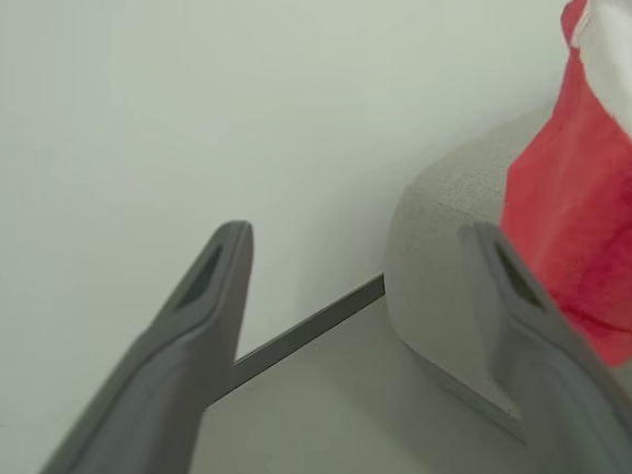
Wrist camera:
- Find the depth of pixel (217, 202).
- 73.4 cm
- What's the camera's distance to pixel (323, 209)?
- 83.3 cm
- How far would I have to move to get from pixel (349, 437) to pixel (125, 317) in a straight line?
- 35.5 cm
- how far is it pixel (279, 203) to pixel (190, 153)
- 15.7 cm
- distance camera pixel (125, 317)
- 72.8 cm
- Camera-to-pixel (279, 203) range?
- 78.8 cm
